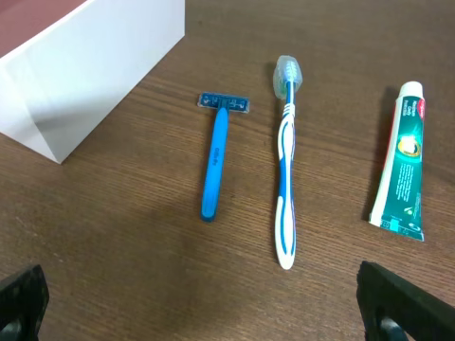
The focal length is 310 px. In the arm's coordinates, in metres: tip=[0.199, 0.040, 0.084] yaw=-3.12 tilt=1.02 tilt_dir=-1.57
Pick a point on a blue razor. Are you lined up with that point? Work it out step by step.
Blue razor: pixel (216, 161)
Going straight down, the gripper lands at: (187, 325)
Gap right in the image ≈ 0.019 m
Gap up in the image ≈ 0.104 m
Image right, in the arm's axes = (cos(yaw), sin(yaw)) = (cos(-3.12), sin(-3.12)) = (-1.000, -0.022)
Image up, in the arm's axes = (-sin(yaw), cos(yaw)) = (0.022, -1.000)
Move = gap right * image right + gap up * image up = 0.019 * (-1.000, -0.022) + 0.104 * (0.022, -1.000) = (-0.017, -0.104) m
Goal = tip + move = (0.199, 0.040) + (-0.017, -0.104) = (0.182, -0.064) m
Length of the move = sqrt((-0.017)^2 + (-0.104)^2) = 0.105 m
Lined up (within 0.02 m)? 0.105 >= 0.02, so no
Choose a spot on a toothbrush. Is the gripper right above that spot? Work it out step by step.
Toothbrush: pixel (287, 161)
Going straight down, the gripper lands at: (187, 325)
Gap right in the image ≈ 0.072 m
Gap up in the image ≈ 0.108 m
Image right, in the arm's axes = (cos(yaw), sin(yaw)) = (cos(-3.12), sin(-3.12)) = (-1.000, -0.022)
Image up, in the arm's axes = (-sin(yaw), cos(yaw)) = (0.022, -1.000)
Move = gap right * image right + gap up * image up = 0.072 * (-1.000, -0.022) + 0.108 * (0.022, -1.000) = (-0.070, -0.110) m
Goal = tip + move = (0.199, 0.040) + (-0.070, -0.110) = (0.129, -0.070) m
Length of the move = sqrt((-0.070)^2 + (-0.110)^2) = 0.130 m
Lined up (within 0.02 m)? 0.130 >= 0.02, so no
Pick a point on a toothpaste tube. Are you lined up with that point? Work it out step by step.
Toothpaste tube: pixel (401, 156)
Going straight down, the gripper lands at: (187, 325)
Gap right in the image ≈ 0.156 m
Gap up in the image ≈ 0.111 m
Image right, in the arm's axes = (cos(yaw), sin(yaw)) = (cos(-3.12), sin(-3.12)) = (-1.000, -0.022)
Image up, in the arm's axes = (-sin(yaw), cos(yaw)) = (0.022, -1.000)
Move = gap right * image right + gap up * image up = 0.156 * (-1.000, -0.022) + 0.111 * (0.022, -1.000) = (-0.154, -0.114) m
Goal = tip + move = (0.199, 0.040) + (-0.154, -0.114) = (0.045, -0.074) m
Length of the move = sqrt((-0.154)^2 + (-0.114)^2) = 0.192 m
Lined up (within 0.02 m)? 0.192 >= 0.02, so no
